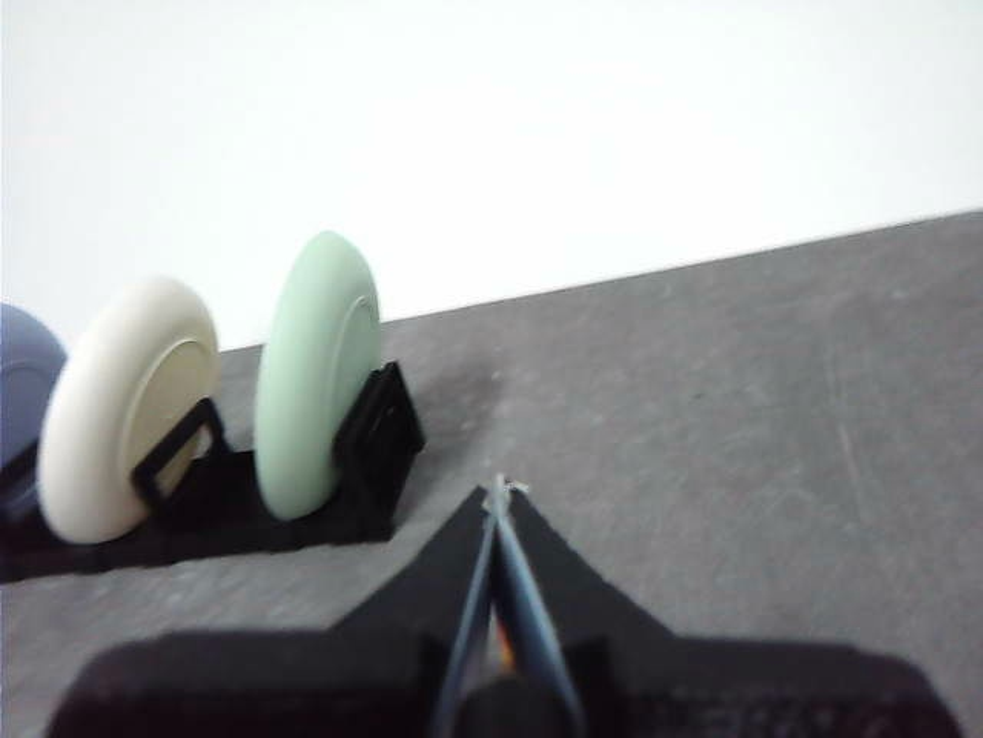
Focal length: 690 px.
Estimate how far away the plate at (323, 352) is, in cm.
43.8
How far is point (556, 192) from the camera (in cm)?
74.5
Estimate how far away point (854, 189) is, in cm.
71.7
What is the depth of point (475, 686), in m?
0.094
